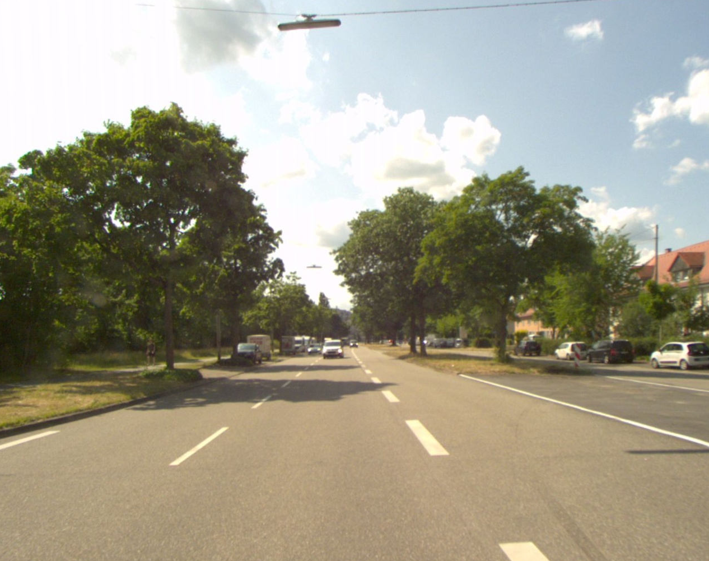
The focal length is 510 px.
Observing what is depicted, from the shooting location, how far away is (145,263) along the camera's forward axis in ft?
78.5

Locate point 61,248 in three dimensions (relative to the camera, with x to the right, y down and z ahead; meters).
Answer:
(-11.59, -1.18, 20.41)

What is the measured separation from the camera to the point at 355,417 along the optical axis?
10546 mm

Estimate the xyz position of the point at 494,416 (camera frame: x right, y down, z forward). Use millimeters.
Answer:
(2845, 2777, 10111)

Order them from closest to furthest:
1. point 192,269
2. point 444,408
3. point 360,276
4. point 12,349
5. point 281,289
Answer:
point 444,408, point 192,269, point 12,349, point 360,276, point 281,289

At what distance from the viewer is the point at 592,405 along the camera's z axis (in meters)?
11.5

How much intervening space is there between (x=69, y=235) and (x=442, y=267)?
54.8 ft

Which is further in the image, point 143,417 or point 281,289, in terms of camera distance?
point 281,289

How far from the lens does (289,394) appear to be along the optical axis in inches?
638

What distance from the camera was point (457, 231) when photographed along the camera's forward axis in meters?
26.4

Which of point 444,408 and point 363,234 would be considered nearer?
point 444,408

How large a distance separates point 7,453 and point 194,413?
186 inches

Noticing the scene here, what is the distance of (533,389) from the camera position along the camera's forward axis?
15.0 metres

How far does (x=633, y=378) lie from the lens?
1961 cm

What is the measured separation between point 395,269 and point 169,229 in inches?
934

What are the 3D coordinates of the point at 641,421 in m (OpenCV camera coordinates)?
(5.26, 2.58, 9.10)

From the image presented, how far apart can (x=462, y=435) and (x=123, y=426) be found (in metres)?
7.42

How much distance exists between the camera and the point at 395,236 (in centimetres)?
3501

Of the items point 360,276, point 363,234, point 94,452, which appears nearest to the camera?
point 94,452

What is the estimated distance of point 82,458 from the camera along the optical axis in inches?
301

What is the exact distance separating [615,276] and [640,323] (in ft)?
20.2

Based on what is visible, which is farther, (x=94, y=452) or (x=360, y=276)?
(x=360, y=276)

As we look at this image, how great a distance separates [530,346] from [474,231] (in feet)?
98.2
